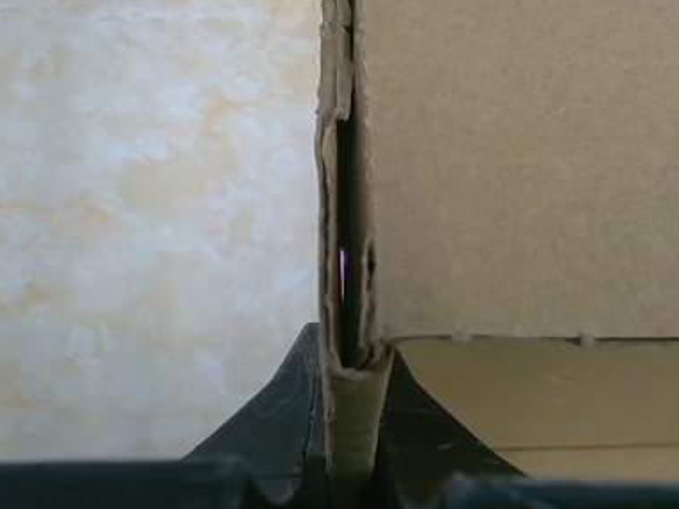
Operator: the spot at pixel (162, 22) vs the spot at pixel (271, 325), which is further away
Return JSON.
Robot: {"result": "spot at pixel (162, 22)"}
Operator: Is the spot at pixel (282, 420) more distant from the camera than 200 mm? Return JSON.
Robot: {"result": false}
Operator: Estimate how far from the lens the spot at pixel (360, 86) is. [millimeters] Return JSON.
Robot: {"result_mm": 78}
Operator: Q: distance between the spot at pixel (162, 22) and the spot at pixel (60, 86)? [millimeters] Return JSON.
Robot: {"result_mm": 92}
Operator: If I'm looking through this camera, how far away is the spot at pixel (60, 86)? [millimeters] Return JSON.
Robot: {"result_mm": 422}
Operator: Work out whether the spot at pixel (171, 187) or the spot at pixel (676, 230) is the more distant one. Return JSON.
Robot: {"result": "spot at pixel (171, 187)"}
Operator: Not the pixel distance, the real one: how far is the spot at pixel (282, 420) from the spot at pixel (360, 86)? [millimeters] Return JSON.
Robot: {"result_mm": 44}
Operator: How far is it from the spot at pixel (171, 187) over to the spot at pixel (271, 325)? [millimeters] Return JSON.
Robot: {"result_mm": 102}
